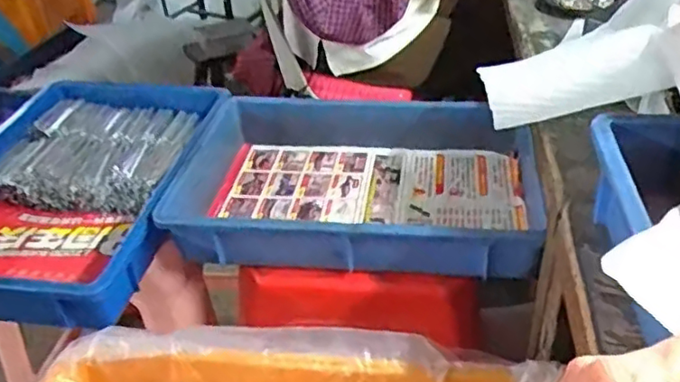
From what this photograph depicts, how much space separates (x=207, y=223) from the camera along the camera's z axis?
27.04 inches

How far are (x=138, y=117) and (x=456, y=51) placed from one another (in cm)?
59.5

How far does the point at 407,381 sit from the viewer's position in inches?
21.00

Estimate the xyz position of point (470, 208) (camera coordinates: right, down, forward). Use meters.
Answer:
(0.165, 0.022, 0.782)

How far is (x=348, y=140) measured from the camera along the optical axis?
35.35 inches

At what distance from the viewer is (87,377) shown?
577 millimetres

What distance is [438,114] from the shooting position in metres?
0.86

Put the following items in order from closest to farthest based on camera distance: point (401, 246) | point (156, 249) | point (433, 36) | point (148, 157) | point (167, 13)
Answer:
point (401, 246) < point (156, 249) < point (148, 157) < point (433, 36) < point (167, 13)

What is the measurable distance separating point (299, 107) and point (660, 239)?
0.61 m

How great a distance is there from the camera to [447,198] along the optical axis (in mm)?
796

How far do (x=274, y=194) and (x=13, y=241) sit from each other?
0.32 m

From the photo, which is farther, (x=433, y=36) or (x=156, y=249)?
(x=433, y=36)

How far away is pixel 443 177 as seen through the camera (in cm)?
82.9

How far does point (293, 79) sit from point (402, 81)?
205mm

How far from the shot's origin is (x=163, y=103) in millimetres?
924

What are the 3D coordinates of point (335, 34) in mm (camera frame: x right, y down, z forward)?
(-7, -255, 1021)

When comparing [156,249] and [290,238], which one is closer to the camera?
[290,238]

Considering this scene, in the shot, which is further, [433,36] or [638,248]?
[433,36]

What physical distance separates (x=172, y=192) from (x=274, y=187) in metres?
0.17

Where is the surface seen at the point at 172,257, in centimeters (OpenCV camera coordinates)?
(-20.8, 8.4, 78.8)

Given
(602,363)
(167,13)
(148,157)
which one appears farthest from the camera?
(167,13)

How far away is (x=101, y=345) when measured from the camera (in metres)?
0.57

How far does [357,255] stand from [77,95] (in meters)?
0.53
